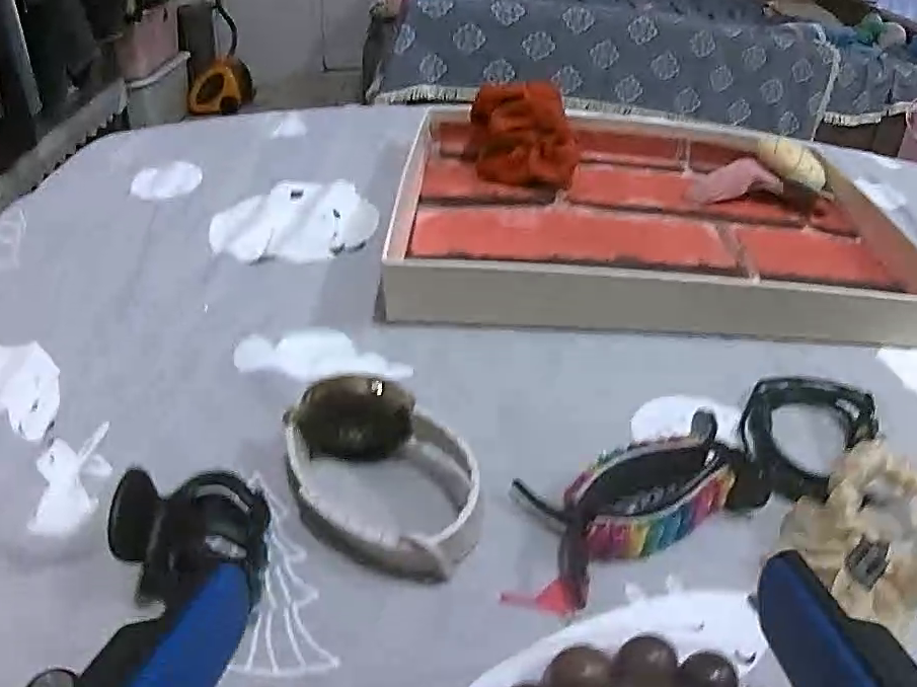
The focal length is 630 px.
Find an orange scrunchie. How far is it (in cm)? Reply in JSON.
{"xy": [523, 140], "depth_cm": 41.7}
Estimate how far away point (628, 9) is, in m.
1.50
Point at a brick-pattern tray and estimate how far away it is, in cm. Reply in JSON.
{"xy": [618, 249], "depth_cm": 36.8}
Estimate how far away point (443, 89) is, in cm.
150.8
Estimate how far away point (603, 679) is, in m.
0.16
